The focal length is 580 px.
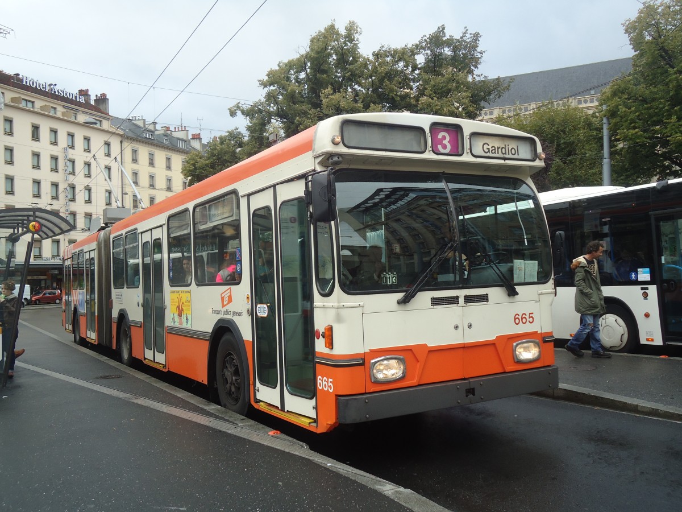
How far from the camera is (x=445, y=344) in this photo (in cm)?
488

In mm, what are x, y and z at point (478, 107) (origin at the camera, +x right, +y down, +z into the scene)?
(7041, -7593, 29688)

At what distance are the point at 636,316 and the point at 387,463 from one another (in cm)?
650

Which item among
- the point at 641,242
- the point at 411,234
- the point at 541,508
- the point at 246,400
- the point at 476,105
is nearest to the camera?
the point at 541,508

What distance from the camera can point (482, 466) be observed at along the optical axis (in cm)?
493

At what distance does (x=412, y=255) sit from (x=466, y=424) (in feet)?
8.24

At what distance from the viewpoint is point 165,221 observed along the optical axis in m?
8.72

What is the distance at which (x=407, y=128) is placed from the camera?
493 cm

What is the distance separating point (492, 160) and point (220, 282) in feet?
10.9

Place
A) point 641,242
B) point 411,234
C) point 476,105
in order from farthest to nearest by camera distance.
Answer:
1. point 476,105
2. point 641,242
3. point 411,234

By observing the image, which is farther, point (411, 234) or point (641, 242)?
point (641, 242)

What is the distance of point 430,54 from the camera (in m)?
31.0

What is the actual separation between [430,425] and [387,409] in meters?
2.01

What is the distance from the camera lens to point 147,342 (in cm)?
977

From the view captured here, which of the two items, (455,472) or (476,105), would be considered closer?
(455,472)

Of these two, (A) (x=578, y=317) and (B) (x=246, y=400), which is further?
(A) (x=578, y=317)

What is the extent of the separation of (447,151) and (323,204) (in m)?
1.40

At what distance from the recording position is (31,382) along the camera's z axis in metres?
8.60

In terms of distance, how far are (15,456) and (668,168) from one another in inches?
992

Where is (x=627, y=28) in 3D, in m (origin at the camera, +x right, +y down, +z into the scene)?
(12.33, -9.79, 24.98)

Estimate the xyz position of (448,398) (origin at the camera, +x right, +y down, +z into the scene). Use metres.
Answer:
(0.88, 1.16, 4.75)

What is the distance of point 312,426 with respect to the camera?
480 cm

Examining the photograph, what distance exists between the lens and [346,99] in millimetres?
27328
